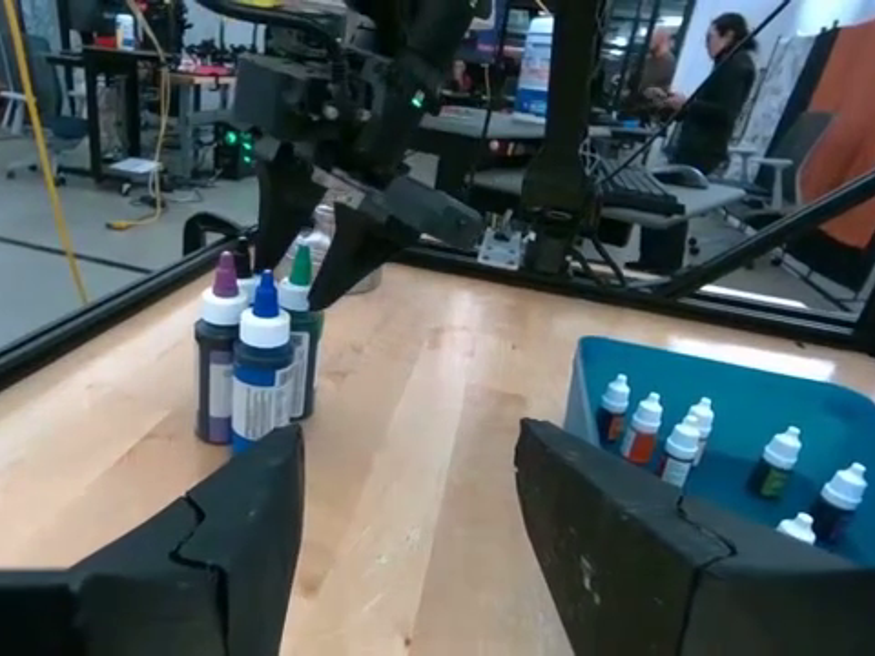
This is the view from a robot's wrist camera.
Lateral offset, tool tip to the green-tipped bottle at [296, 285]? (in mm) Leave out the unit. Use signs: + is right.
-45
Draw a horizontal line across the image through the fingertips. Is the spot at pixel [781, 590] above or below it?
Below.
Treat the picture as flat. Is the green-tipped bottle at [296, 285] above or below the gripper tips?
Above.
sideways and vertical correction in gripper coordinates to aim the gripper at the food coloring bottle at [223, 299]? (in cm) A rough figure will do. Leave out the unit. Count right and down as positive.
(-8, 4)
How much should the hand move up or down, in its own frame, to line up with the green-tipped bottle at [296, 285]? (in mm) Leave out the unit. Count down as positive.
42
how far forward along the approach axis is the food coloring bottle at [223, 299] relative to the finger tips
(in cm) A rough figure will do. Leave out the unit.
23
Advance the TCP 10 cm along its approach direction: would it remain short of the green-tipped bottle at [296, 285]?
Yep.
